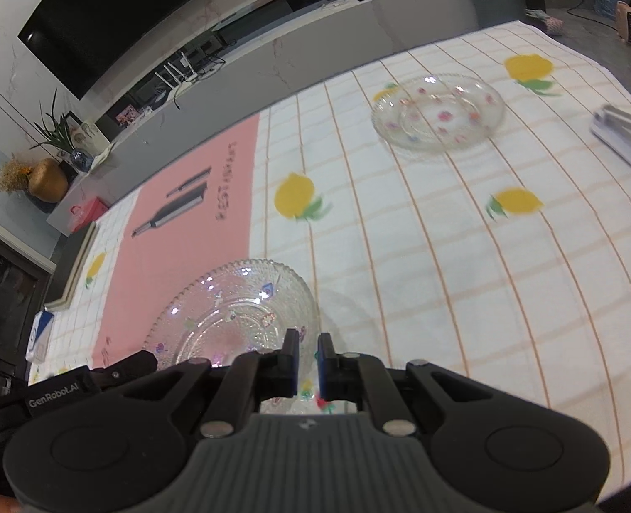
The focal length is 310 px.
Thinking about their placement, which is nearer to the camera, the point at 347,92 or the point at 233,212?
the point at 233,212

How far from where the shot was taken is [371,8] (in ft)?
3.470

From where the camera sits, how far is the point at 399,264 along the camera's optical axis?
242 mm

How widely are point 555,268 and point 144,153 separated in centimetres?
193.2

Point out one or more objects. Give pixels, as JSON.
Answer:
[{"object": "flowered glass plate", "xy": [438, 112]}]

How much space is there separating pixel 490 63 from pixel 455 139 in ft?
0.613

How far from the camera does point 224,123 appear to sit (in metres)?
1.509

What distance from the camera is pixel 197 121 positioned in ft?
4.827

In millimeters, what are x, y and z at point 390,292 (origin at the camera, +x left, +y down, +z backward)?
(-57, 28, -233)

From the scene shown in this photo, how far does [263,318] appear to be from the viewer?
188 millimetres

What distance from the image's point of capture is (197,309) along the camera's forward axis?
20.5 centimetres

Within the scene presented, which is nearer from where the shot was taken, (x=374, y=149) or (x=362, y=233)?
(x=362, y=233)

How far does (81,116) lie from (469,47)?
2222 mm

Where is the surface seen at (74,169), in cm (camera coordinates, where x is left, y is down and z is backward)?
(184.7, -68.8, -179.4)

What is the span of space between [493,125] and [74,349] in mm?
700

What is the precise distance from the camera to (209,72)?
129.4cm

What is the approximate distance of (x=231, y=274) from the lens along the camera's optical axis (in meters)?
0.208

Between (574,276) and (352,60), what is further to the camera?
(352,60)
